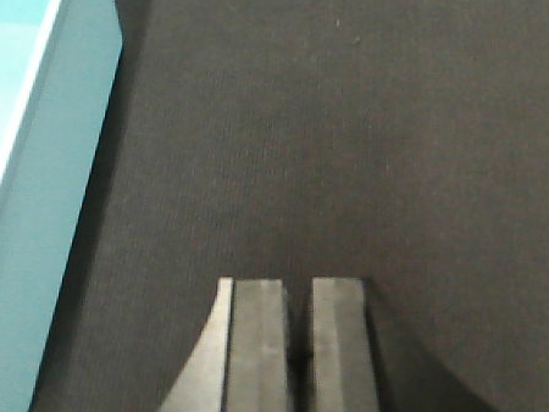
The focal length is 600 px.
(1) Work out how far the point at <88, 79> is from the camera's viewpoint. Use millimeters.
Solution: 280 millimeters.
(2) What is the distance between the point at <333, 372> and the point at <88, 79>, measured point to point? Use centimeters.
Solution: 22.7 centimeters.
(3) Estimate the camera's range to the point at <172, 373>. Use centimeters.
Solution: 27.9 centimeters.
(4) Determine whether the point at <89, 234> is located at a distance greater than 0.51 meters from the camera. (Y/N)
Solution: N.
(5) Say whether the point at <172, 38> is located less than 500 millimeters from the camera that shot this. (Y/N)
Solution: Y.
